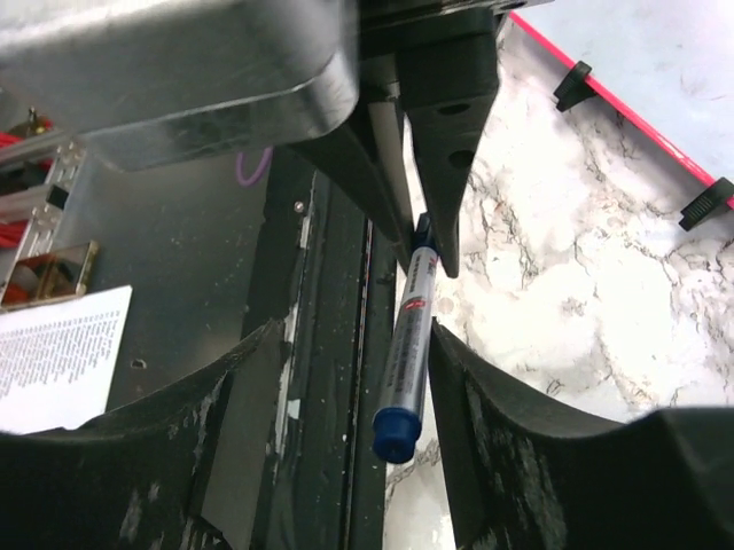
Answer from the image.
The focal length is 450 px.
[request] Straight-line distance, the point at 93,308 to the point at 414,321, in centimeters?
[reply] 54.8
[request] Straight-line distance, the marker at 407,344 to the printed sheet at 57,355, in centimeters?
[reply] 58.0
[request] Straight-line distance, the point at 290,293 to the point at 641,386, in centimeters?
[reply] 29.8
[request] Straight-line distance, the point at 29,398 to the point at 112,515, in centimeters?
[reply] 61.8
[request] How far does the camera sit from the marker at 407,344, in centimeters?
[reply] 11.8
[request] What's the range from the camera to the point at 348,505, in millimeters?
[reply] 343
